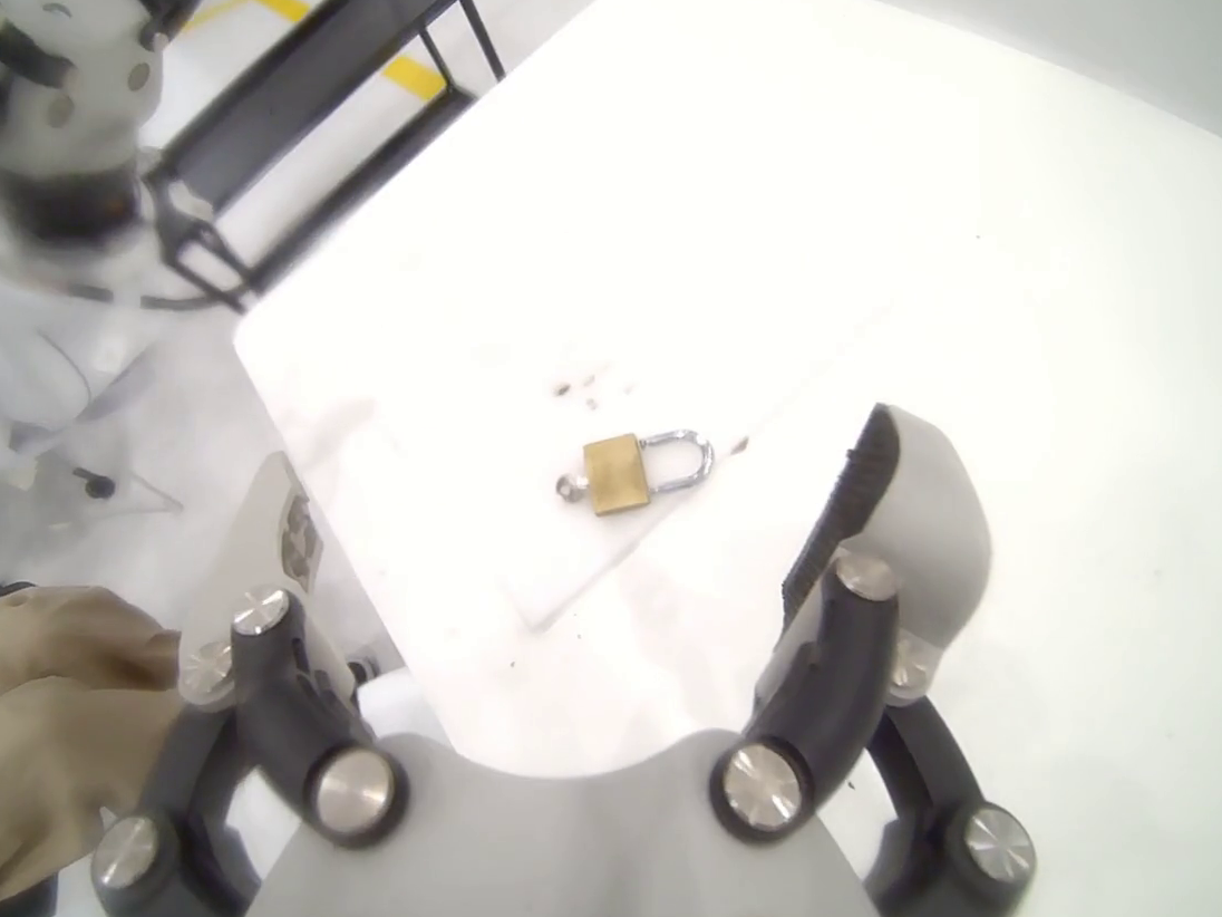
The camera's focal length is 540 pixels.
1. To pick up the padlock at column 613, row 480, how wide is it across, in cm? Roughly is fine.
4 centimeters
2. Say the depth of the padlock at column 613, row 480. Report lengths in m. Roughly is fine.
0.32 meters
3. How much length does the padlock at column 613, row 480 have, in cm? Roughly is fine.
10 centimeters
